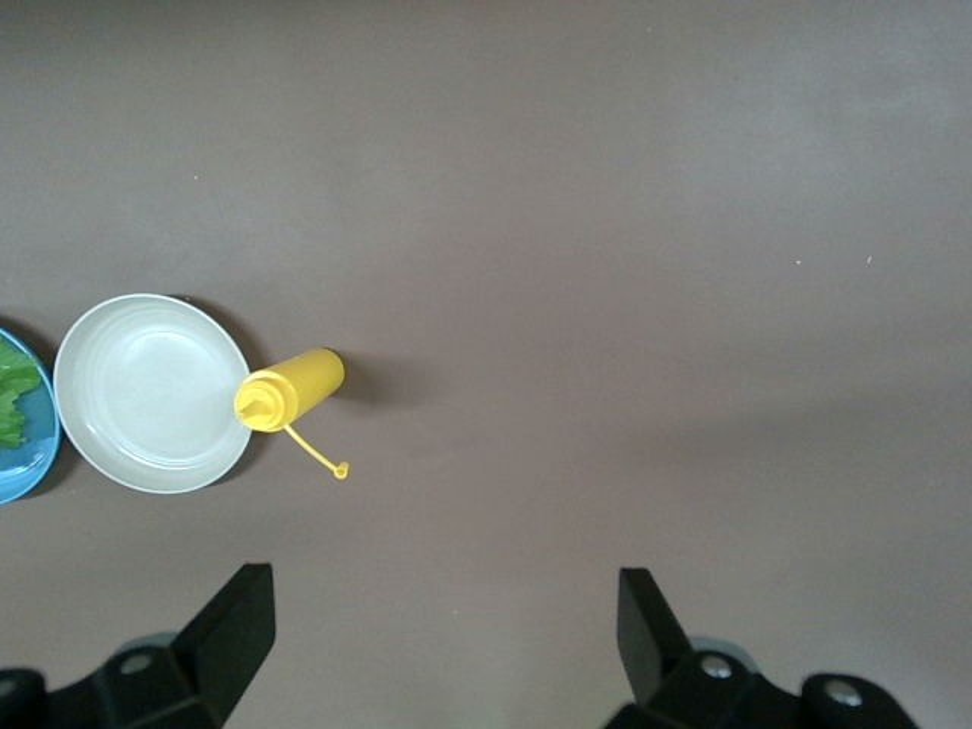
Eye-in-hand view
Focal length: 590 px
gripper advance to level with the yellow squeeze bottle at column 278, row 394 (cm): 28.2
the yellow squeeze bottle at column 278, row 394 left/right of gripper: left
